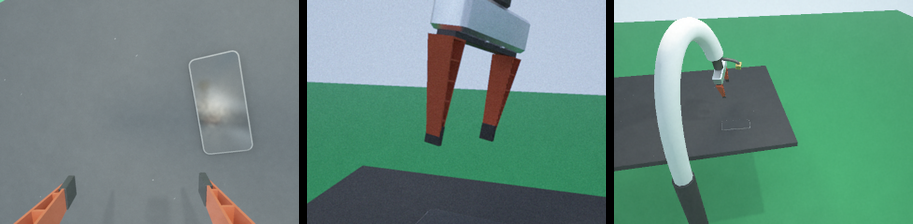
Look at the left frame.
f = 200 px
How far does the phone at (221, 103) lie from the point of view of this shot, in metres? 0.300
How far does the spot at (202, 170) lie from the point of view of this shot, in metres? 0.328
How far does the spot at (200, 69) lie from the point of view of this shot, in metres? 0.301
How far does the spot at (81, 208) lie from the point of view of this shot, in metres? 0.397
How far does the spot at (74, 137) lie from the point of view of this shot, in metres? 0.381
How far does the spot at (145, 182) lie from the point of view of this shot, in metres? 0.356
